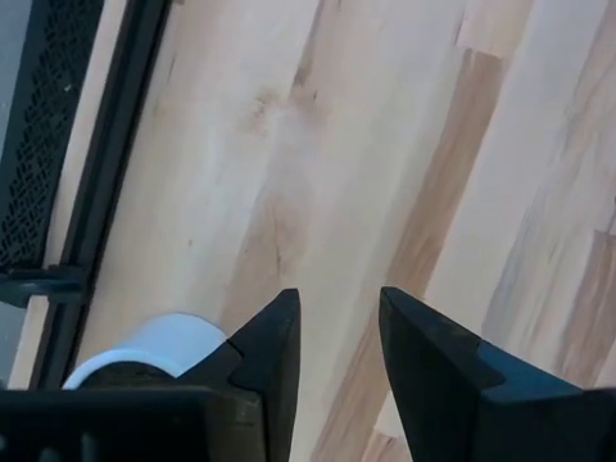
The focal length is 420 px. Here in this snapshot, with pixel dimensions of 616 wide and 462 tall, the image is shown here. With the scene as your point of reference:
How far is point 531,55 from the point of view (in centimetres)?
27.4

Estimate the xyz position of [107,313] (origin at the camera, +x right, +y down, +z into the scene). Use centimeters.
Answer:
(-15.1, 6.2, 30.8)

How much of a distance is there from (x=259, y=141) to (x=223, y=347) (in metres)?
0.234

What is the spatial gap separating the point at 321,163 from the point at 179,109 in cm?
10.8

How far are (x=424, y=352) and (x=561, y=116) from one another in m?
0.267

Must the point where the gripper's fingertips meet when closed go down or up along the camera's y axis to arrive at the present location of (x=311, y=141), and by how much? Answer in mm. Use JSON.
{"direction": "up", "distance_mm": 82}

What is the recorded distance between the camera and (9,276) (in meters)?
0.278

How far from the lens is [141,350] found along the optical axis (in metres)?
0.236

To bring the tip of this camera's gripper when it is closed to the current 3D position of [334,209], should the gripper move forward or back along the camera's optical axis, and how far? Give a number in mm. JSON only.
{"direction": "forward", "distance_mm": 182}

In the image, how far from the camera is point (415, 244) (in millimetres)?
289

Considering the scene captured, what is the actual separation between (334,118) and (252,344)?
23.5 centimetres

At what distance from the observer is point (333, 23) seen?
281 millimetres

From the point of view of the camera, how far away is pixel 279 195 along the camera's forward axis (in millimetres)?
293

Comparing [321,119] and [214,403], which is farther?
[321,119]

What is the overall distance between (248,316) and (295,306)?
21.6cm

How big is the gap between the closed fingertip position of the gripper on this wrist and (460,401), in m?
0.049

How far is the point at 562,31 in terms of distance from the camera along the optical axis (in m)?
0.271

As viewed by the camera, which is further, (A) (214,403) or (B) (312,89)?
(B) (312,89)

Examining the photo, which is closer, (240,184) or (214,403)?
(214,403)

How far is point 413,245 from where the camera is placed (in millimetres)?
289

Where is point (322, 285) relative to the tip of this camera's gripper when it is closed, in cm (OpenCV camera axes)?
(0.2, 1.8, 18.7)

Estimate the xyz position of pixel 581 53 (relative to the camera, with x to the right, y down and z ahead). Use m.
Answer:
(0.178, -0.115, 0.272)

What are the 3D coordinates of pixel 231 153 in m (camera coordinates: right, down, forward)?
(-0.054, -0.055, 0.292)

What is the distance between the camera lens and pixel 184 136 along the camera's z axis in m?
0.294

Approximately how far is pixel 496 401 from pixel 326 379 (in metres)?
0.262
